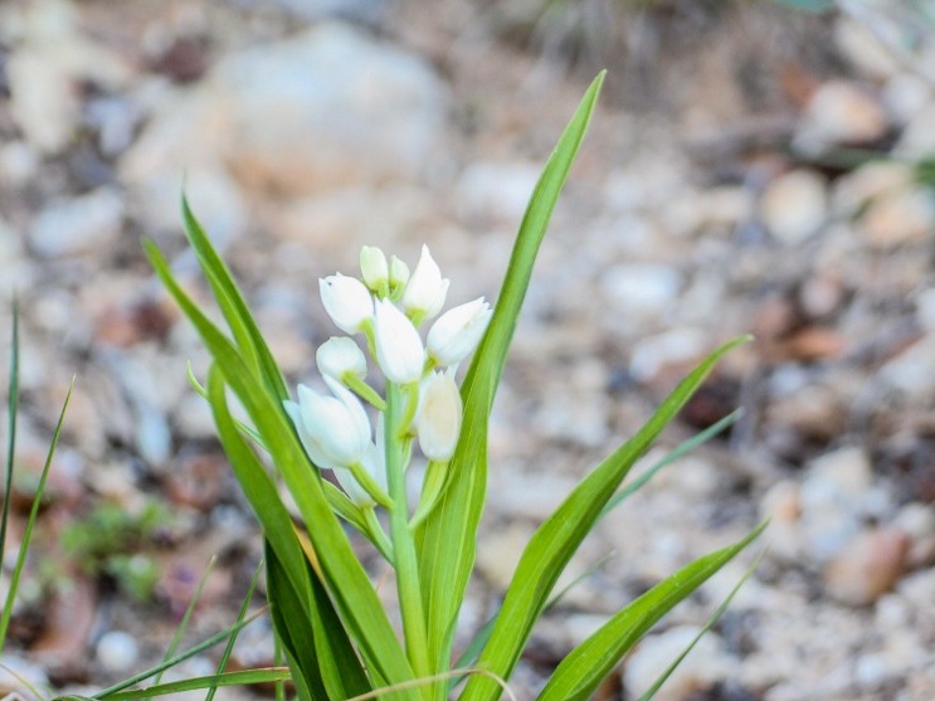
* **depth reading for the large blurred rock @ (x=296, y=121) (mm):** 869
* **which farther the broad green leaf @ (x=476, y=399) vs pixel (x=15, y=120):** pixel (x=15, y=120)
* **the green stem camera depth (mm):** 366
